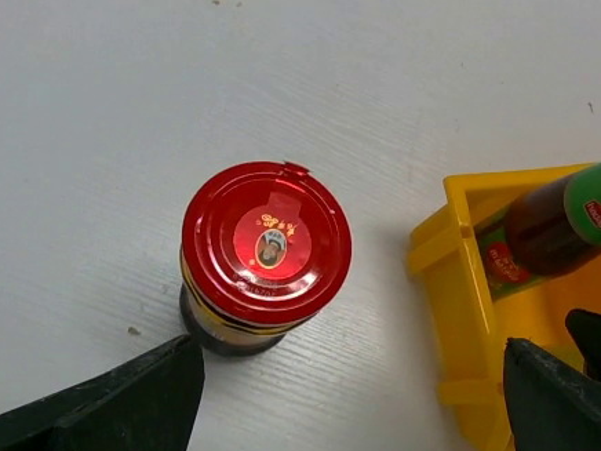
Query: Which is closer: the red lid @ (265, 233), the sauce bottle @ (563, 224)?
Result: the red lid
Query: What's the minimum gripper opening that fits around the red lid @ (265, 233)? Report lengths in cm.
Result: about 6.5 cm
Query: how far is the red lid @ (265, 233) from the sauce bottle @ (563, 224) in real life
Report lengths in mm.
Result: about 150 mm
